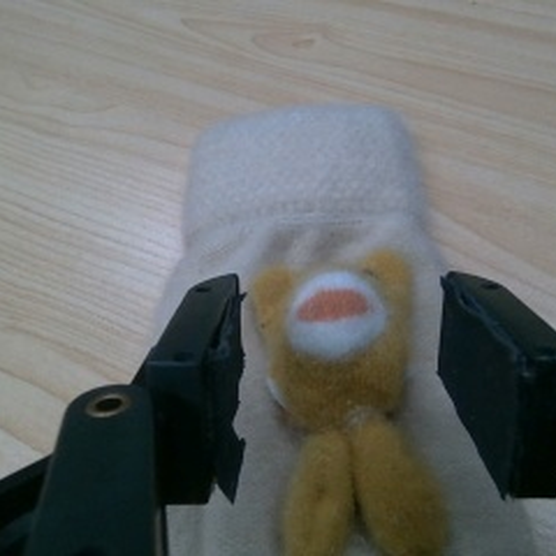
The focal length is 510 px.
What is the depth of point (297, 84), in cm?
20.4
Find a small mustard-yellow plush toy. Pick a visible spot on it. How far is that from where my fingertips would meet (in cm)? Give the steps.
Where the fingertips would meet: pixel (340, 307), depth ≈ 11.2 cm
Small mustard-yellow plush toy: pixel (332, 311), depth ≈ 11.6 cm
Ahead = object depth - fingertip depth = 11.6 - 11.2 = 0.4 cm
Right of the fingertips ≈ -0.1 cm
Down from the fingertips ≈ 0.1 cm
Total distance = sqrt(ahead^2 + right^2 + down^2) = sqrt(0.4^2 + (-0.1)^2 + 0.1^2) = 0.4 cm
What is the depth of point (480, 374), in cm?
7.9
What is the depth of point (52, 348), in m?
0.151
